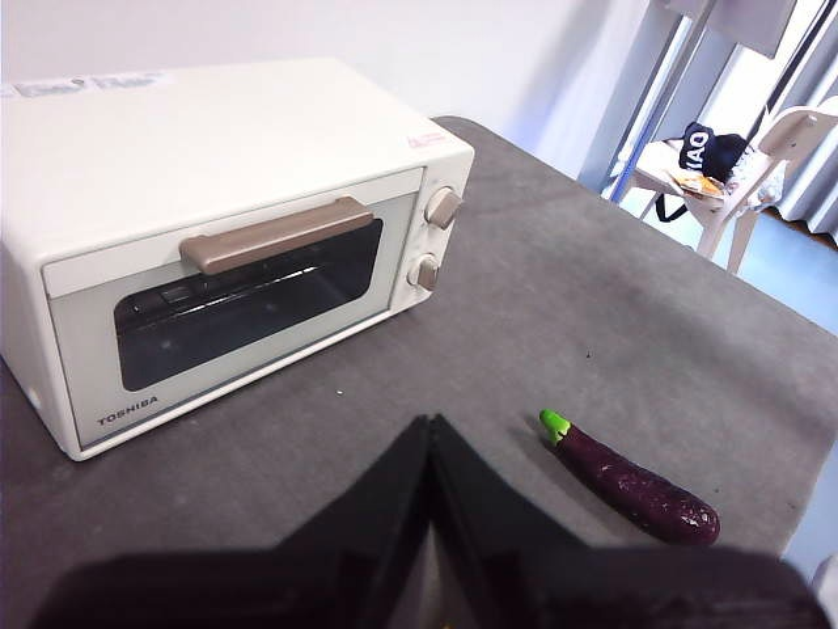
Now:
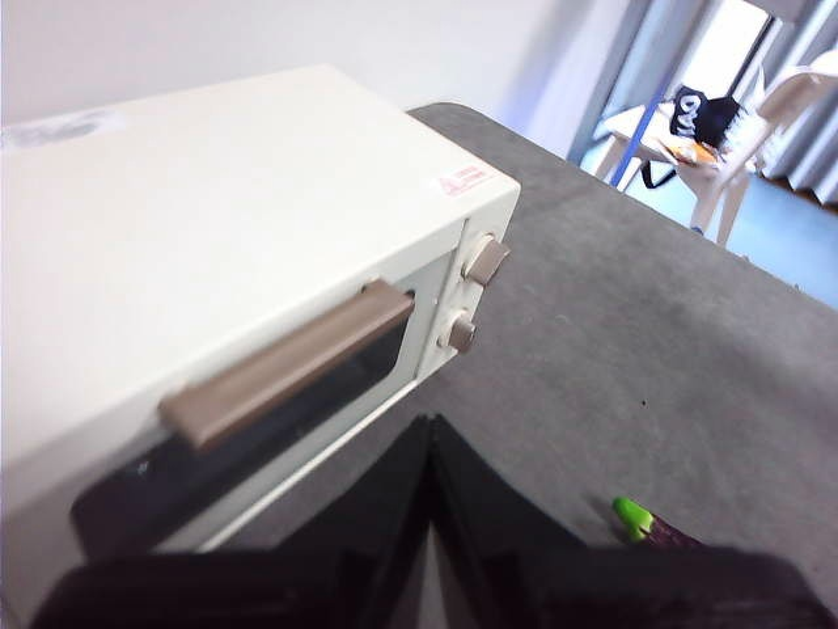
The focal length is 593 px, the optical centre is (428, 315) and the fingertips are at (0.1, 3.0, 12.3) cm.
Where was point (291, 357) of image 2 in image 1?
[277, 230]
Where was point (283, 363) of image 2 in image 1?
[271, 232]
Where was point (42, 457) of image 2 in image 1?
[95, 255]
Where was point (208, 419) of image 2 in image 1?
[214, 253]
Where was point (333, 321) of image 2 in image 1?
[311, 215]
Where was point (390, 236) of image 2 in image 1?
[361, 167]
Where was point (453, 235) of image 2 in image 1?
[414, 178]
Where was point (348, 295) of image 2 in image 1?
[325, 203]
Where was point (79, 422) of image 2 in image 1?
[121, 237]
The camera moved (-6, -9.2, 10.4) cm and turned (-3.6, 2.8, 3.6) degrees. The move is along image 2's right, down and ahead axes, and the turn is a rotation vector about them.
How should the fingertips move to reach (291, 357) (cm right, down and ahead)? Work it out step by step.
Same point in image 1: (277, 230)
Lens distortion: small
Corrected for the turn = (277, 230) rotated by (3.6, -2.8, -3.6) degrees = (238, 201)
Shift in y = 201 − 357 = -156 px
Pixels from centre = 201 − 315 = -114 px
Depth = (focal length × move down − pixels from centre × move ahead) ÷ shift = (593 × (-9.2) − (-114) × 10.4) ÷ (-156) = (-5455.6 − (-1185.6)) ÷ (-156) = -4270 ÷ (-156) = 27.4 cm
Right of the camera = (x − centre x) × depth ÷ focal length = (291 − 428) × 27.4 ÷ 593 = -6.3 cm
Down from the camera = (y − centre y) × depth ÷ focal length = (357 − 315) × 27.4 ÷ 593 = 1.9 cm
From the fingertips = (right, down, depth) − fingertips = (-6.3, 1.9, 27.4) − (0.1, 3.0, 12.3) = (-6.4, -1.1, 15.1) cm
Between the fingers? no
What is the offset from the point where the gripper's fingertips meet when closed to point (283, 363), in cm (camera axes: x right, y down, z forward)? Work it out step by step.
Same point in image 1: (271, 232)
Lens distortion: small
Corrected for the turn = (271, 232) rotated by (3.6, -2.8, -3.6) degrees = (231, 203)
Shift in y = 203 − 363 = -160 px
Pixels from centre = 203 − 315 = -112 px
Depth = (focal length × move down − pixels from centre × move ahead) ÷ shift = (593 × (-9.2) − (-112) × 10.4) ÷ (-160) = (-5455.6 − (-1164.8)) ÷ (-160) = -4290.8 ÷ (-160) = 26.8 cm
Right of the camera = (x − centre x) × depth ÷ focal length = (283 − 428) × 26.8 ÷ 593 = -6.6 cm
Down from the camera = (y − centre y) × depth ÷ focal length = (363 − 315) × 26.8 ÷ 593 = 2.2 cm
From the fingertips = (right, down, depth) − fingertips = (-6.6, 2.2, 26.8) − (0.1, 3.0, 12.3) = (-6.7, -0.8, 14.5) cm
Between the fingers? no
